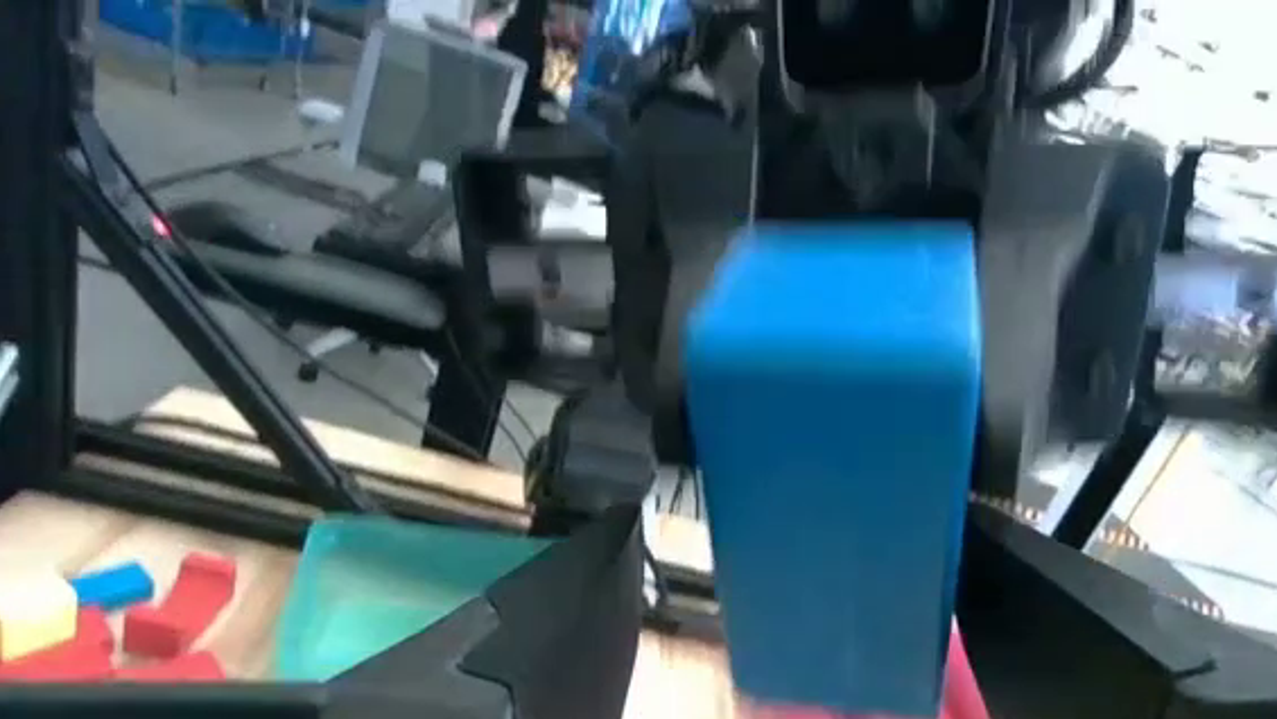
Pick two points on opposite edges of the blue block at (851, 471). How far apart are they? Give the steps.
True size ≈ 2.8 cm
Opposite edges: (704, 471), (968, 471)
Size in the image = 968 − 704 = 264 px
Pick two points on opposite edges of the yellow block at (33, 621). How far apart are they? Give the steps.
True size ≈ 4.1 cm
Opposite edges: (33, 573), (33, 652)
Size in the image = 652 − 573 = 79 px
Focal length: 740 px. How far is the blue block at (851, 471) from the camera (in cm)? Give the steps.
Depth = focal length × true size ÷ size in the image = 740 × 2.8 ÷ 264 = 7.8 cm
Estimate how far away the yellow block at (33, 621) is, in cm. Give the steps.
Depth = focal length × true size ÷ size in the image = 740 × 4.1 ÷ 79 = 38.4 cm
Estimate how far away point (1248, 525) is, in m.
4.274
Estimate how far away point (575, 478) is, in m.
0.522
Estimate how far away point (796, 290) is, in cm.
8.4
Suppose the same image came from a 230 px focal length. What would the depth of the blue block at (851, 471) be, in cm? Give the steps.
Depth = focal length × true size ÷ size in the image = 230 × 2.8 ÷ 264 = 2.4 cm
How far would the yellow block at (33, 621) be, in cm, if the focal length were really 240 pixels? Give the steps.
Depth = focal length × true size ÷ size in the image = 240 × 4.1 ÷ 79 = 12.5 cm
